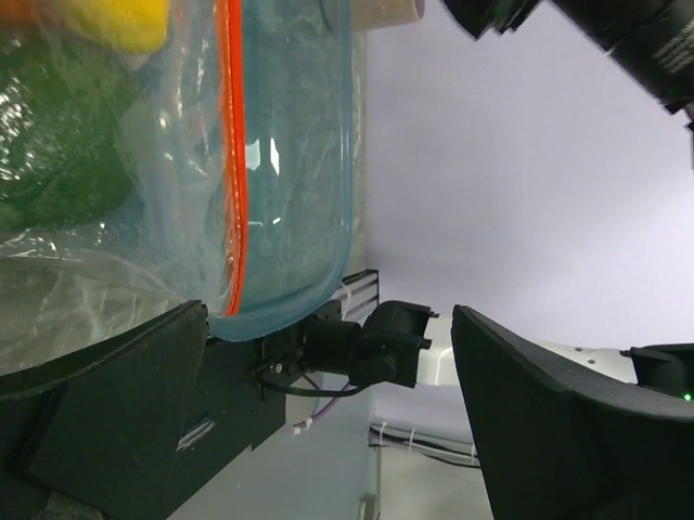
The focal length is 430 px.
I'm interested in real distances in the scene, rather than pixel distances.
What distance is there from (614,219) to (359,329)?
432 millimetres

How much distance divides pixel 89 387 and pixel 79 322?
0.652 feet

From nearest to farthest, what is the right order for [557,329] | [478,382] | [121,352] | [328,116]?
[121,352] < [478,382] < [328,116] < [557,329]

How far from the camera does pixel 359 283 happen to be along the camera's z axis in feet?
2.251

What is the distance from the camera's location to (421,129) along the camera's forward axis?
0.708m

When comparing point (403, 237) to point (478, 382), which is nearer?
point (478, 382)

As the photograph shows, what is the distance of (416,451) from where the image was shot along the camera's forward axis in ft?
2.439

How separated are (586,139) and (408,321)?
0.414 m

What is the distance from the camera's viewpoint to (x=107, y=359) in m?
0.091

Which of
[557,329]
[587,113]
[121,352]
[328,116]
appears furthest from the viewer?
[557,329]

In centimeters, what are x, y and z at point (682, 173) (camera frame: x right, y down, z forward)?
(46.8, -12.4, 58.3)

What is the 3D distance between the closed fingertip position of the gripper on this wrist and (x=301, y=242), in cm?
35.8

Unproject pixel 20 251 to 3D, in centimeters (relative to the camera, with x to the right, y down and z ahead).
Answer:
(-16.6, -0.6, 21.5)

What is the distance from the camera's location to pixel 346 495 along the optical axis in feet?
2.205

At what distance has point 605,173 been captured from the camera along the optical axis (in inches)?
24.30

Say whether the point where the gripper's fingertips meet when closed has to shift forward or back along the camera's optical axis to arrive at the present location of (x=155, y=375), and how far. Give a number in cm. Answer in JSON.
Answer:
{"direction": "back", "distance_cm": 4.0}

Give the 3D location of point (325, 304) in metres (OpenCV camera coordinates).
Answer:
(-0.025, 0.054, 0.544)

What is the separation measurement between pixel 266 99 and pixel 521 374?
396mm

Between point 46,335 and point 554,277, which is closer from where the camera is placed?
point 46,335

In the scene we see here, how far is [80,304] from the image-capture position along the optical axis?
9.78 inches

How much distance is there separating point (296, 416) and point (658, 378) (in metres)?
0.368

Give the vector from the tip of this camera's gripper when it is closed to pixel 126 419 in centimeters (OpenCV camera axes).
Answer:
(-4.4, 1.8, -5.4)

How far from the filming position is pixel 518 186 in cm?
66.4

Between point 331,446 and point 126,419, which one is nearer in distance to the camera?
point 126,419

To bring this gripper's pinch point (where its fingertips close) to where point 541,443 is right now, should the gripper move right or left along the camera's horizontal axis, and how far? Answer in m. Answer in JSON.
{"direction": "right", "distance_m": 0.044}

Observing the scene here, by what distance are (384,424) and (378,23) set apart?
2.132 ft

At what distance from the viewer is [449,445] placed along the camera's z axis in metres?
0.736
